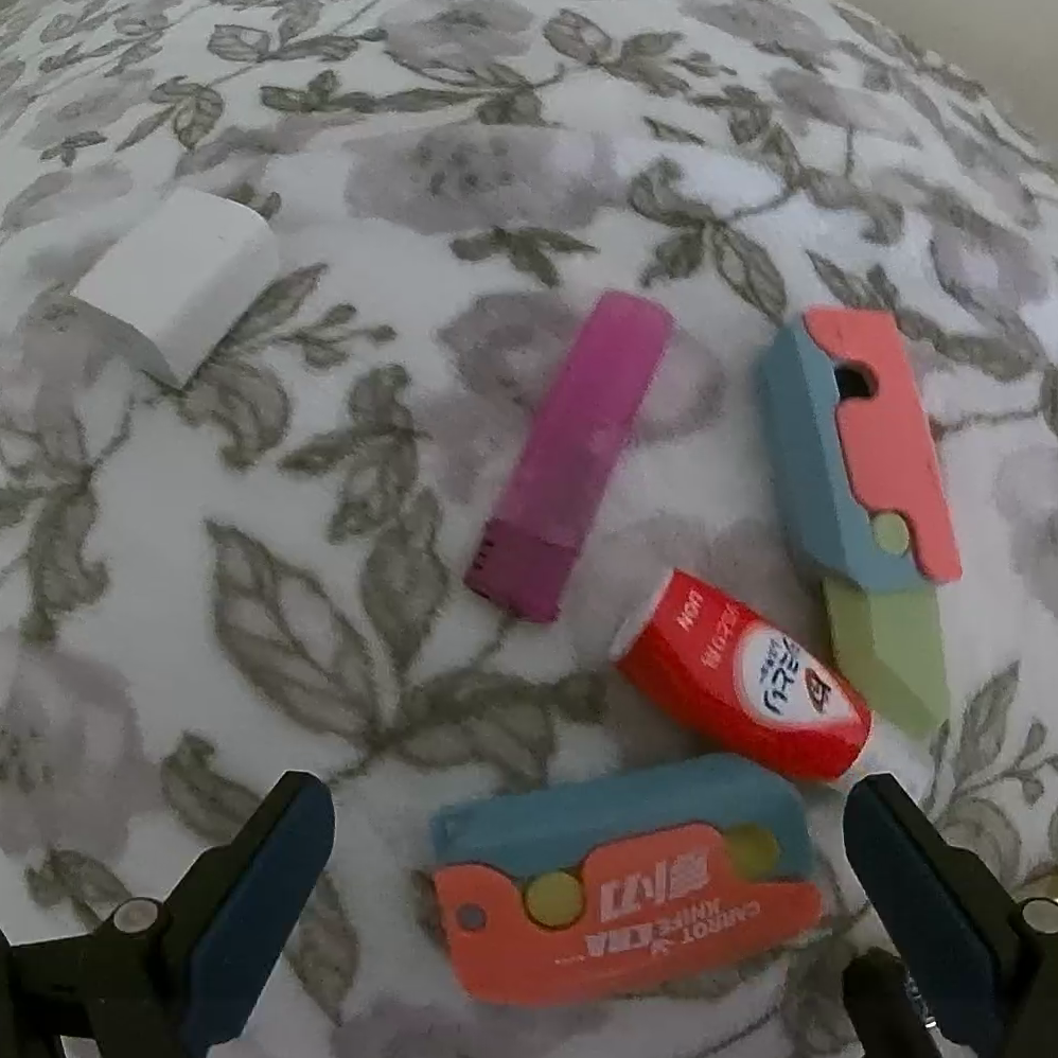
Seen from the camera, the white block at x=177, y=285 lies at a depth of 11 cm.
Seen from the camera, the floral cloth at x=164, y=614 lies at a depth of 12 cm.
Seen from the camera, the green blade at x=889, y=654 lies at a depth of 13 cm.
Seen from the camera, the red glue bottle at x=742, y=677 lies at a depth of 12 cm.
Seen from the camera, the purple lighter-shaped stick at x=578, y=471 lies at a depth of 13 cm.
